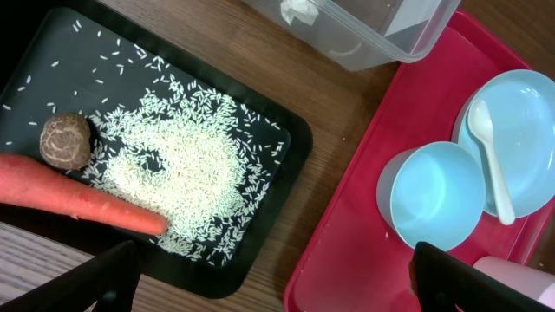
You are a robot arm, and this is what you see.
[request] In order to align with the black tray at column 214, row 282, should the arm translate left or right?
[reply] left
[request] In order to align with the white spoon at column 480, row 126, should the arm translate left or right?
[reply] right
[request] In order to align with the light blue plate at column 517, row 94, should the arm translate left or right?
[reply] right
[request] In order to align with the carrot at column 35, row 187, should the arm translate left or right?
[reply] left
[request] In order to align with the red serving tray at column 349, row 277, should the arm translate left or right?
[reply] right
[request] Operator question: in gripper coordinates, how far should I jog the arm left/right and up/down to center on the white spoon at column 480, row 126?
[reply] right 0.246 m; down 0.043 m
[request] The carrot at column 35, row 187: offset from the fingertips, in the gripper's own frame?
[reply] left 0.192 m; down 0.047 m; forward 0.117 m
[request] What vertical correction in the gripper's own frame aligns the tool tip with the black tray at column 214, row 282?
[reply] down 0.167 m
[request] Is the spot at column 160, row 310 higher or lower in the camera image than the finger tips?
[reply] lower
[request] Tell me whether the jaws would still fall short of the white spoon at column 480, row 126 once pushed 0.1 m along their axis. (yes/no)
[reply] yes
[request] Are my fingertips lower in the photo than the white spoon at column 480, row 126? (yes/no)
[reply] yes
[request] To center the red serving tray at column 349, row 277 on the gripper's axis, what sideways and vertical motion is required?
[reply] right 0.085 m; down 0.201 m
